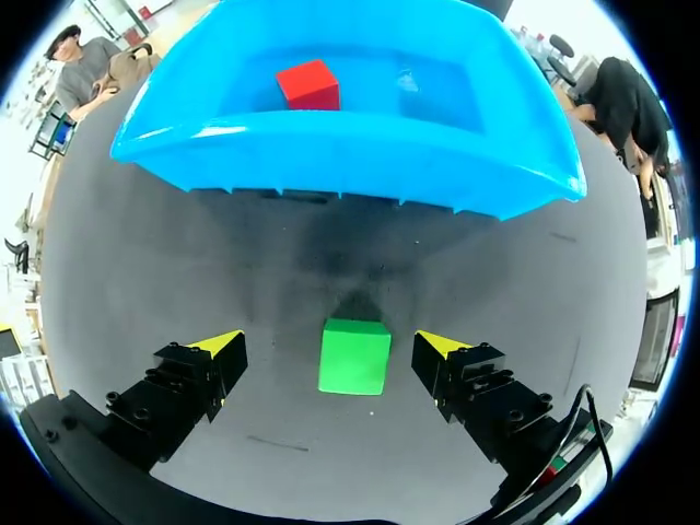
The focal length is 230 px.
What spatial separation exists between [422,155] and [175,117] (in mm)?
142

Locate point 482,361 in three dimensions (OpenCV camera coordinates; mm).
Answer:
(51, 37, 63)

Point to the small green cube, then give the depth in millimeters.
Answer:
[354,354], 92 millimeters

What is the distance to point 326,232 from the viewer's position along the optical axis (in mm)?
128

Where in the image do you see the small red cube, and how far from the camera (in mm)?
[308,85], 103 mm

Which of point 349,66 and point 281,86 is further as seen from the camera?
point 349,66

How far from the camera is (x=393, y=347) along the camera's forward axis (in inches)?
4.65

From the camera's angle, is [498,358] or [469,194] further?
[469,194]

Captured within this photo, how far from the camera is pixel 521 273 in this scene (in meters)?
0.119

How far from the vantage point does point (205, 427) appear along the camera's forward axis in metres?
0.116

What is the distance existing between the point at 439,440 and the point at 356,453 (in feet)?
0.188

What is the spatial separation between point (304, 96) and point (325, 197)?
2.39 inches

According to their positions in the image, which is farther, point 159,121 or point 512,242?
point 512,242

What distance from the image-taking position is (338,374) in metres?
0.091

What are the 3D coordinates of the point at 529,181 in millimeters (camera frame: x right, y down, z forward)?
(75, -29, 64)

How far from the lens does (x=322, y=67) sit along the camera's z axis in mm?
104

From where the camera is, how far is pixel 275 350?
0.121 m

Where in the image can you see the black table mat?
(197, 264)

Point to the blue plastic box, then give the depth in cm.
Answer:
(350,165), 8.7 cm

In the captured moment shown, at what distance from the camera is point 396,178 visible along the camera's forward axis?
0.096 metres

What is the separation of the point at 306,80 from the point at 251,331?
0.149m
